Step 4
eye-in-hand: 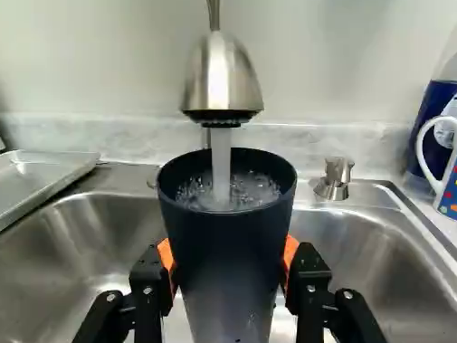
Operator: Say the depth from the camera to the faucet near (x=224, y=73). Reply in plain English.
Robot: Maybe 124 millimetres.
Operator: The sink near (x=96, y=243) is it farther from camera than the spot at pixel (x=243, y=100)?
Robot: Yes
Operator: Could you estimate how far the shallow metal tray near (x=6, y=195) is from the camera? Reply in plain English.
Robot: Its depth is about 368 millimetres.
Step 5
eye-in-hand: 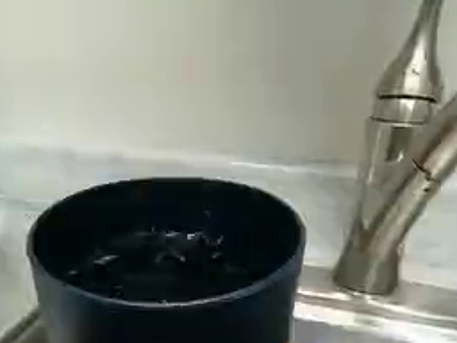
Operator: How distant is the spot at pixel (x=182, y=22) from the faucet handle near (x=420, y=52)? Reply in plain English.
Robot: 240 millimetres
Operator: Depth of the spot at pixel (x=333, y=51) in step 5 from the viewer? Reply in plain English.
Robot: Somewhere near 465 millimetres.
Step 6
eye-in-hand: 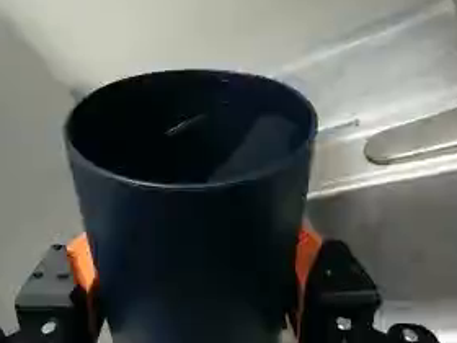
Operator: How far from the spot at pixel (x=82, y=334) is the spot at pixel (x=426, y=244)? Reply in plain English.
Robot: About 396 millimetres apart.
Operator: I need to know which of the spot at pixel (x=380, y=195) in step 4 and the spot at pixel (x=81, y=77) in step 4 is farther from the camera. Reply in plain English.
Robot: The spot at pixel (x=81, y=77) in step 4 is further.
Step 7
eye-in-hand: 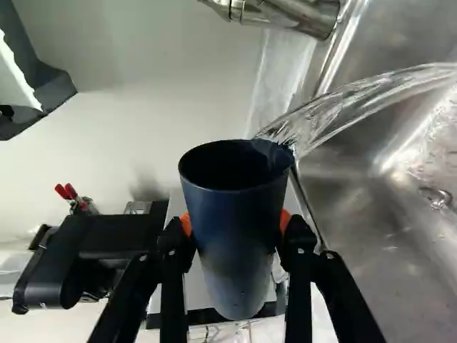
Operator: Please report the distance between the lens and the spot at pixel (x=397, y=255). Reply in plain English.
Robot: Approximately 274 millimetres.
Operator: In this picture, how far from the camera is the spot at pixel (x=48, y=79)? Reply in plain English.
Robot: The depth is 337 millimetres.
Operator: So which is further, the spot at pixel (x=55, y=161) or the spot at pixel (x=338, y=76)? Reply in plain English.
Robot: The more distant is the spot at pixel (x=55, y=161).
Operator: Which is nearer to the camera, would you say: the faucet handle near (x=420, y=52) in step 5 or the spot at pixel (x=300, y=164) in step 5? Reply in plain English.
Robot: The faucet handle near (x=420, y=52) in step 5, it seems.
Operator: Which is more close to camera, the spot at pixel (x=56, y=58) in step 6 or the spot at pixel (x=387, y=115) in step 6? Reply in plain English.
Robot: Pretty sure it's the spot at pixel (x=387, y=115) in step 6.
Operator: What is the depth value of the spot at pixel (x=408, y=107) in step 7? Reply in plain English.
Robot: Close to 313 millimetres.
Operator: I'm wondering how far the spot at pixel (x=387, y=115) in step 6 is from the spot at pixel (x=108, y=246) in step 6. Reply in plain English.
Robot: Straight line: 442 millimetres.
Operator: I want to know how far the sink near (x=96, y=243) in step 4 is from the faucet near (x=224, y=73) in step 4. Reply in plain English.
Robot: 425 millimetres
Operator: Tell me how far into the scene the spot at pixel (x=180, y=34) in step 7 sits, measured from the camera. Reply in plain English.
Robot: It's 349 millimetres away.
